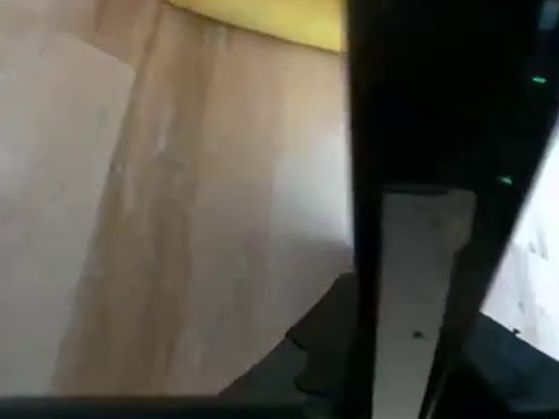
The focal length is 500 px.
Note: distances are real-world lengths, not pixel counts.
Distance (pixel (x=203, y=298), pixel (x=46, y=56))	9.2 cm
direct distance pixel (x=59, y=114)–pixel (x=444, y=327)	14.1 cm
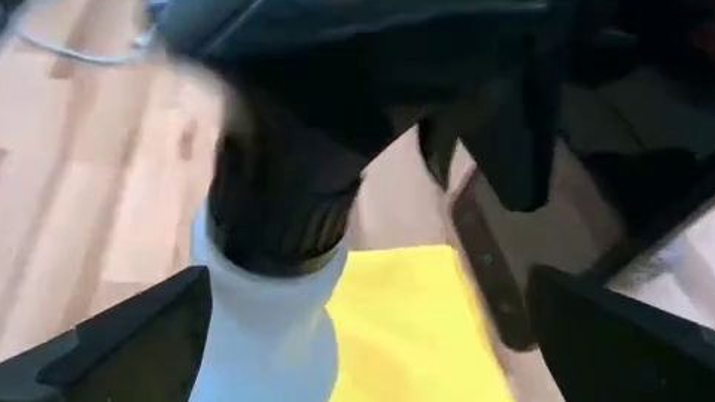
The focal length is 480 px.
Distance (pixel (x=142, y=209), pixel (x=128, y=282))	6.2 cm
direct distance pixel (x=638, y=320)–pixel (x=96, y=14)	56.3 cm
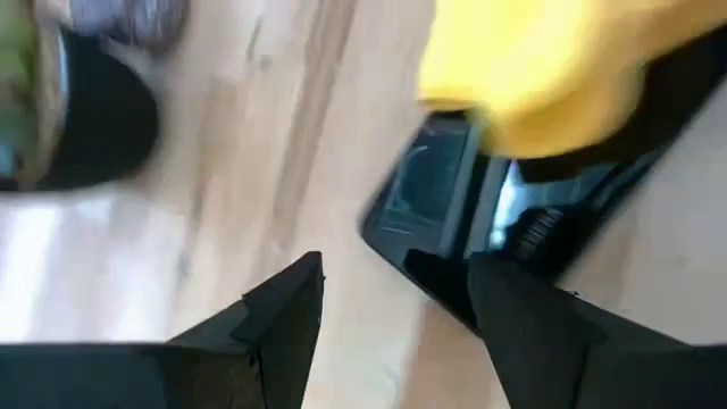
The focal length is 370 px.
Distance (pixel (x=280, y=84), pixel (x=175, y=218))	10.3 cm
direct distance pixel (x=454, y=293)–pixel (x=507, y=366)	5.5 cm
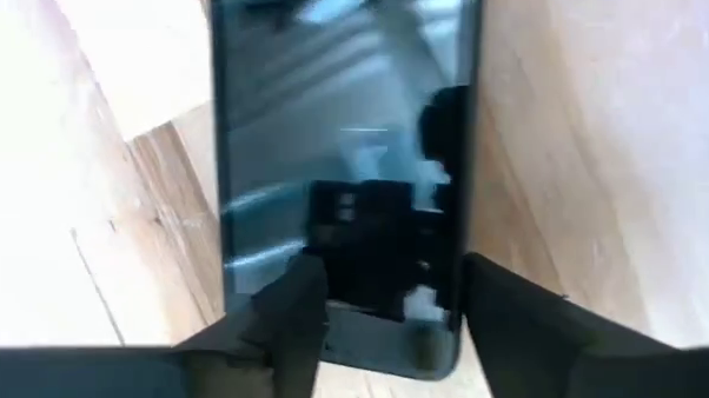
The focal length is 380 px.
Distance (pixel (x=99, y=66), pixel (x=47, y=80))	2.0 cm
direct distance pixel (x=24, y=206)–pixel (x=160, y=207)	5.4 cm
